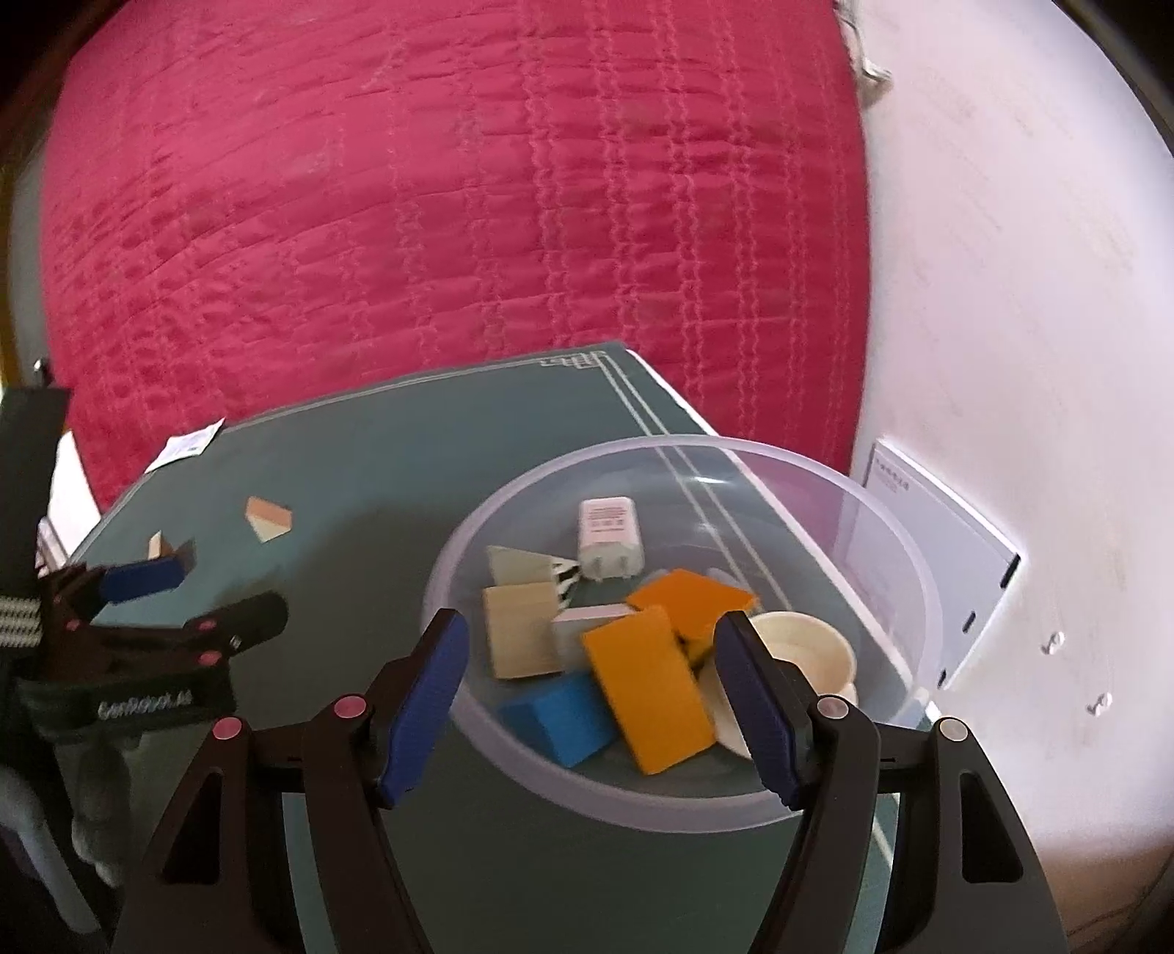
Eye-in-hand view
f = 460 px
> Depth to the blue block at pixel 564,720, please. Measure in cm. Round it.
14 cm.
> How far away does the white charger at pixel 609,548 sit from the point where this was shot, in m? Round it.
0.22 m.
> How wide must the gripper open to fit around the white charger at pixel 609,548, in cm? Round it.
3 cm.
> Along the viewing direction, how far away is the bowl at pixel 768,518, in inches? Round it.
10 in.
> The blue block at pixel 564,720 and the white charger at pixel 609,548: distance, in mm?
92 mm.
